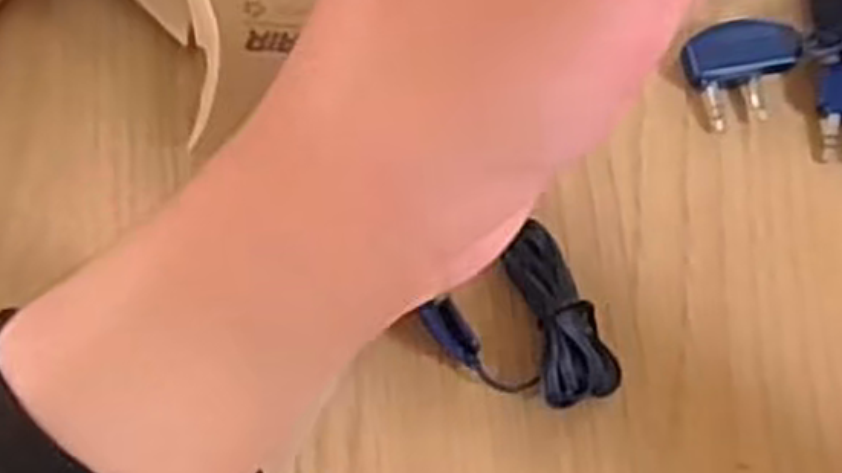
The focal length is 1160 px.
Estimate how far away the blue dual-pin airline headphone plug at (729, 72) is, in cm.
35.7
